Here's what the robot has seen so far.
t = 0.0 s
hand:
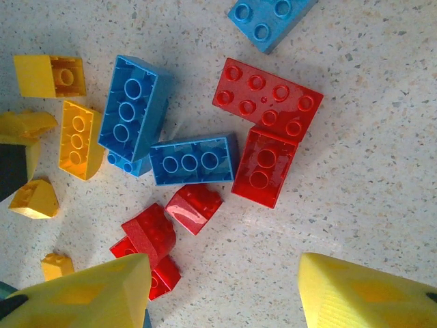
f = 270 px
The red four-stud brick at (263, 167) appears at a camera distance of 17.7 centimetres.
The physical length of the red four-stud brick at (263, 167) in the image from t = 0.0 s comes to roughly 4.8 centimetres.
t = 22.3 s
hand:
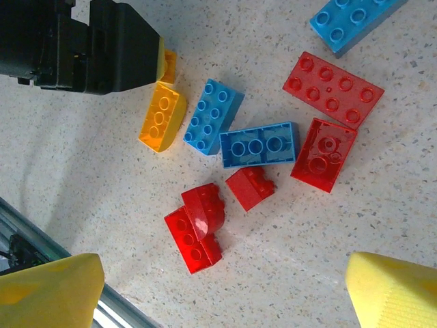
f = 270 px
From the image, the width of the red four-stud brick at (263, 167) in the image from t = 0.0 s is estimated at 3.1 centimetres.
